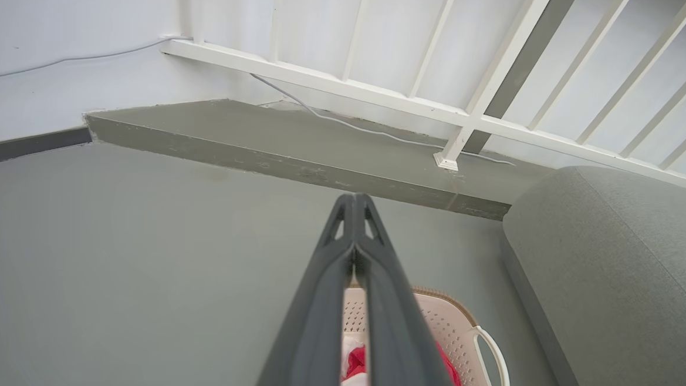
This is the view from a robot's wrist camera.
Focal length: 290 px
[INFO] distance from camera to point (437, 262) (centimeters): 72.2
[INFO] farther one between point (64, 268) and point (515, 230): point (515, 230)
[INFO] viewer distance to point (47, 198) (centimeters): 58.8
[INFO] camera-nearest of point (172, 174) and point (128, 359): point (128, 359)
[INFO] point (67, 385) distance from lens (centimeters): 38.8
